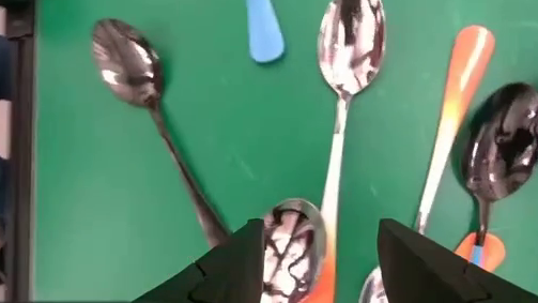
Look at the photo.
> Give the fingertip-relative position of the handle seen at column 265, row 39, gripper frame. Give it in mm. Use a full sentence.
Move the gripper 22 millimeters to the left, 60 millimeters up and 121 millimeters forward.
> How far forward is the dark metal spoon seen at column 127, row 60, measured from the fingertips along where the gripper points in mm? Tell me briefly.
Looks like 119 millimeters.
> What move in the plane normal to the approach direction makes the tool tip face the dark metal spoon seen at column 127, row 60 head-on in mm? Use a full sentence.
The offset is 104 millimeters to the left and 48 millimeters up.
